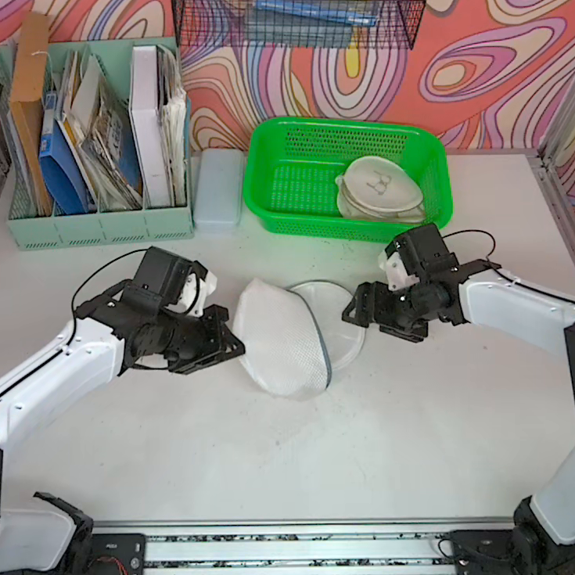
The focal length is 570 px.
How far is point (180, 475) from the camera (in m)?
0.846
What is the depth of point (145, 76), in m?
0.981
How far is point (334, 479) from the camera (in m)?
0.826
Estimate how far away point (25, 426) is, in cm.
47.5
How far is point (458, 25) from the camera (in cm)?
103.1
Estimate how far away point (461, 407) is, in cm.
89.8
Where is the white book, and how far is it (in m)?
(156, 101), 0.940 m
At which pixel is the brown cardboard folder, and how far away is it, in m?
(29, 47), 0.908 m
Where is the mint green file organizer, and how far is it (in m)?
(118, 136), 1.045 m
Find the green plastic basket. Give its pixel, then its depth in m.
(292, 166), 1.201 m
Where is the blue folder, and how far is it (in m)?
(68, 188), 0.973 m
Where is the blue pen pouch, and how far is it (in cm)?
(322, 11), 90.4 cm
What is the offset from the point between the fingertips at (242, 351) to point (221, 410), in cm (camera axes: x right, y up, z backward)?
-3.2, -10.4, -5.5
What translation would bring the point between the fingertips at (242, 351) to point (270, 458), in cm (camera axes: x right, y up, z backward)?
4.1, -15.7, -0.7
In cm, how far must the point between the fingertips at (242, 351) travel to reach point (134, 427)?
20.5
